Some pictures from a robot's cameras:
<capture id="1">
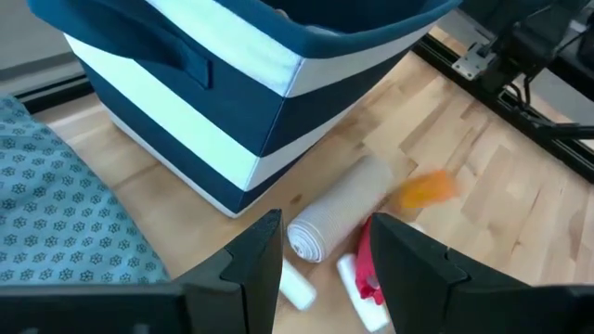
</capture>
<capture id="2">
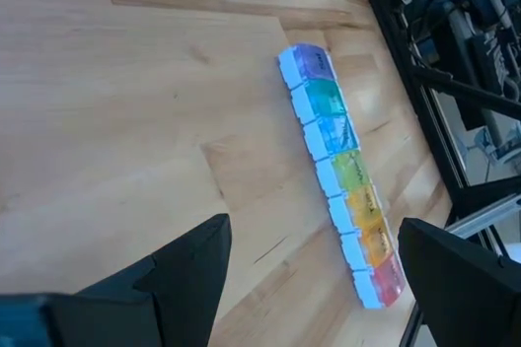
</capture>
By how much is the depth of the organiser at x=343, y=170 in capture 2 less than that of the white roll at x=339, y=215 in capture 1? 0.080m.
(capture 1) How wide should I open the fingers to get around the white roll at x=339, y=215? About 0.050m.
